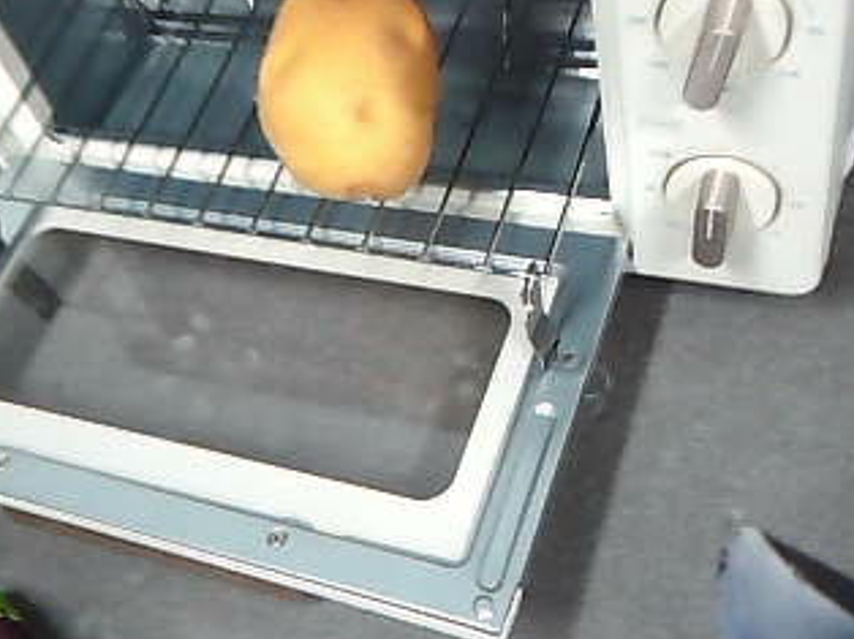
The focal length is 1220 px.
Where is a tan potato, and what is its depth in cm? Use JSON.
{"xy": [349, 58], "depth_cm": 40.7}
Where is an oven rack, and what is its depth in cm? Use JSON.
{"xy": [156, 33], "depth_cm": 61.7}
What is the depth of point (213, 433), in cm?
50.6
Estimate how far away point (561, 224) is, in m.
0.45
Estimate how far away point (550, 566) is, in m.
0.43
